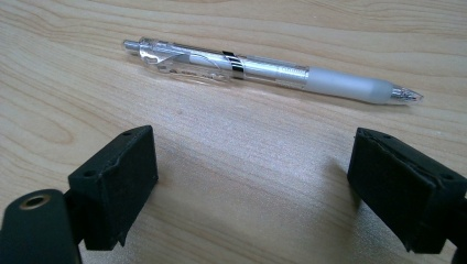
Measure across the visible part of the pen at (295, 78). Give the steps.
Actual size ≈ 14.6 cm
Edges: (125, 50), (421, 99)
Size in pixels = √((421 - 125)² + (99 - 50)²) = 300 px
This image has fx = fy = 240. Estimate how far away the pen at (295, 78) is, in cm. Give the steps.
Depth = focal length · actual size / size in pixels = 240 · 14.6 / 300 = 11.7 cm
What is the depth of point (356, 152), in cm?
8.5
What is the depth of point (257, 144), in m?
0.106
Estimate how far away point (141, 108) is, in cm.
11.4
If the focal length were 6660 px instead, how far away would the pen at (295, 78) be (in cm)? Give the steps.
Depth = focal length · actual size / size in pixels = 6660 · 14.6 / 300 = 324.1 cm
